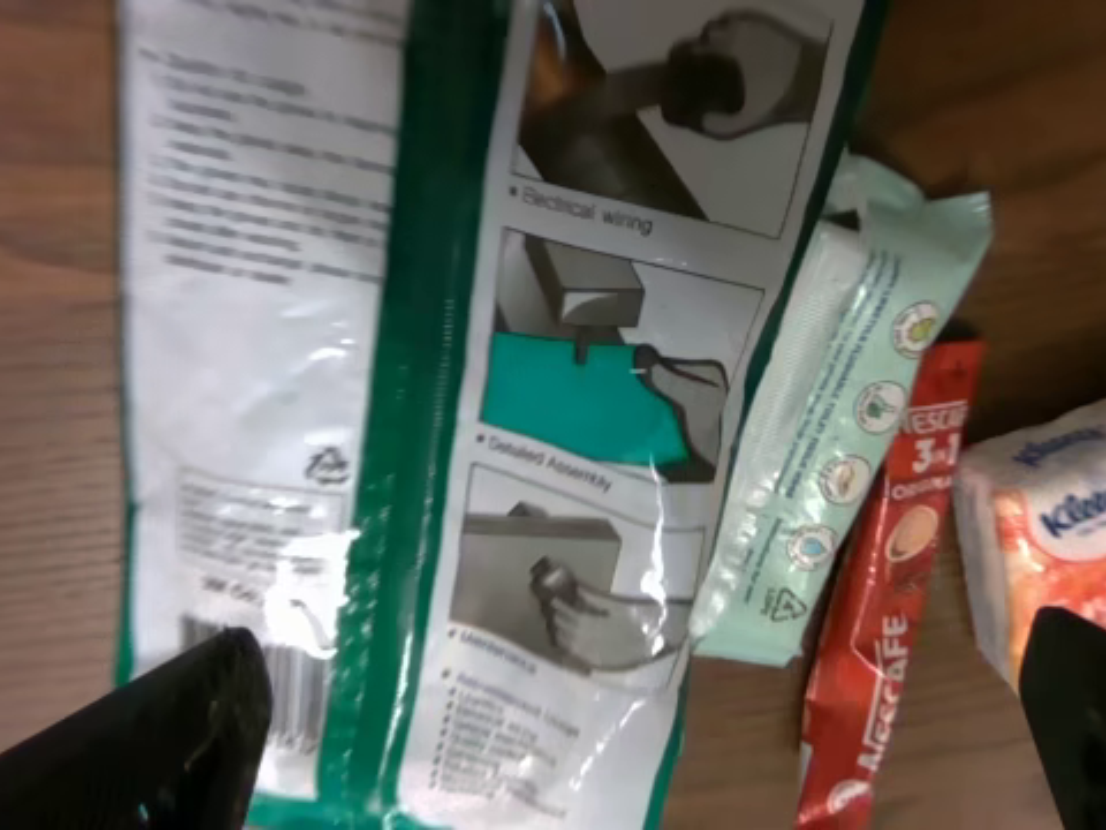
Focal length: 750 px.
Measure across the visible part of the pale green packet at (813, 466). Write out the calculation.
Actual size ≈ 12.2 cm
Endpoints: (741, 657), (918, 192)
Size in the image = sqrt((918 - 741)^2 + (657 - 192)^2) = 498 px
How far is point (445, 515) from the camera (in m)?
0.153
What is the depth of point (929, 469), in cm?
18.7
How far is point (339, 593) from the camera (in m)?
0.160
